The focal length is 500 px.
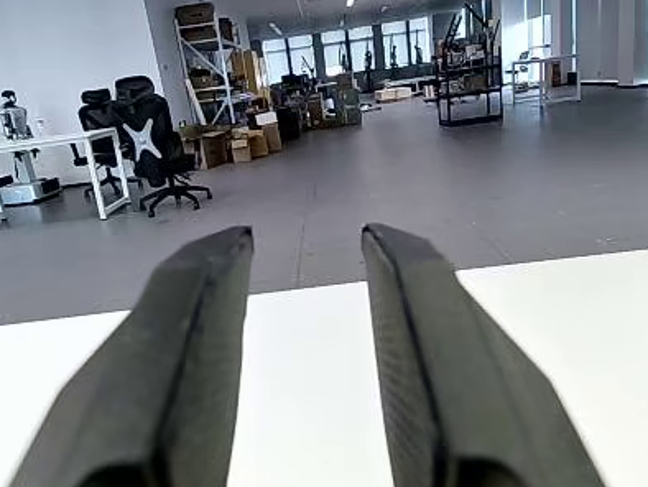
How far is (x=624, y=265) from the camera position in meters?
0.492

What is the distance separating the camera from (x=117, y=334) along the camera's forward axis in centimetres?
6.7

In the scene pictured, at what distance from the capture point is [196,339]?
6.6 centimetres

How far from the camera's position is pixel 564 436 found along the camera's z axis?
2.20 inches

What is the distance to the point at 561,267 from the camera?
0.509 metres

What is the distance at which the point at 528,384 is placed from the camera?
6.0 centimetres

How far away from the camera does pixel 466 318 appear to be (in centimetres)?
6.5
